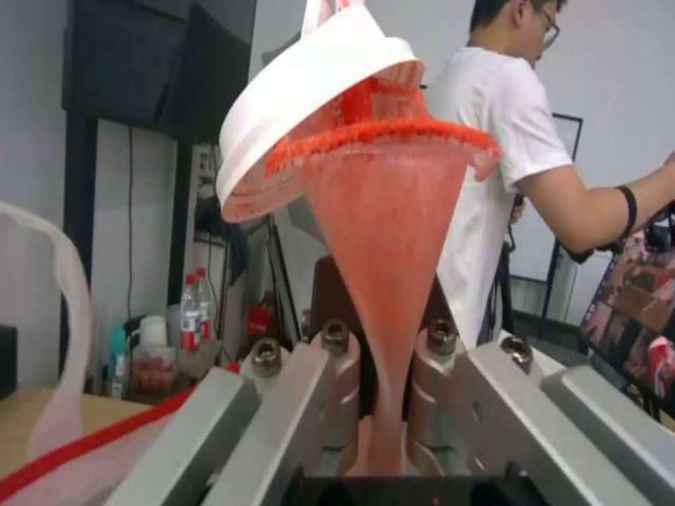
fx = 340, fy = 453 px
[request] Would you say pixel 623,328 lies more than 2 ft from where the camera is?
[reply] Yep
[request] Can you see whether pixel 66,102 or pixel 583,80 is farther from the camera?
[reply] pixel 583,80
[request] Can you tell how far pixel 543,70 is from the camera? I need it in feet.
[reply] 8.9
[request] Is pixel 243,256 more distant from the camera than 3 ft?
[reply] Yep
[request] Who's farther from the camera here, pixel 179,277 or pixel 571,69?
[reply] pixel 571,69
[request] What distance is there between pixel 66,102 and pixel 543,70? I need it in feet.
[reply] 10.3
